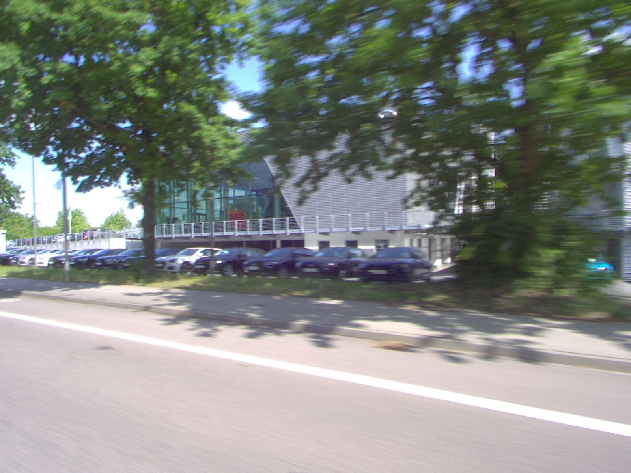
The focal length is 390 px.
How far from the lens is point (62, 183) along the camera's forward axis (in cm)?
1669

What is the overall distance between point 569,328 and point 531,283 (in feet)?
6.67

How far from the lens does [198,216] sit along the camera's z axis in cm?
6629

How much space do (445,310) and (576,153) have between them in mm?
5522

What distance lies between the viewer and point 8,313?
8914mm

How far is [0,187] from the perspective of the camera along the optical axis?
980 inches

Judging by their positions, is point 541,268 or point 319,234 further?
point 319,234

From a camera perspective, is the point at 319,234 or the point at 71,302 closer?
the point at 71,302

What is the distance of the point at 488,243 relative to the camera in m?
8.86

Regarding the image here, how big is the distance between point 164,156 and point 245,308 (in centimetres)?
956

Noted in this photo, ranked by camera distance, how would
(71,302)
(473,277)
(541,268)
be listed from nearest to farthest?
(541,268)
(473,277)
(71,302)

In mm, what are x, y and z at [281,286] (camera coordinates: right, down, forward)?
(-1022, 1441, 11480)

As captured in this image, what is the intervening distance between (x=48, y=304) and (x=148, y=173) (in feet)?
16.0

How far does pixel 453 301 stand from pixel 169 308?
653 centimetres

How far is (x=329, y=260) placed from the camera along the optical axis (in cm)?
1432

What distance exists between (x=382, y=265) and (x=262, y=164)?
5.82 metres

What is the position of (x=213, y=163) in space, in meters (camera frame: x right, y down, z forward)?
(-3.86, -2.65, 14.44)

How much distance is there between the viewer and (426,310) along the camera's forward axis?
823cm

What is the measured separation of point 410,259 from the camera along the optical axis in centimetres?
1353

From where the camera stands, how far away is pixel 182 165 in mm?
12993

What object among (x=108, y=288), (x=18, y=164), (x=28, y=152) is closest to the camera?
(x=108, y=288)

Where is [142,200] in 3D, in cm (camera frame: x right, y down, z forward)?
(-658, -134, 1444)

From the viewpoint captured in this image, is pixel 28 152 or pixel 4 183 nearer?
pixel 28 152
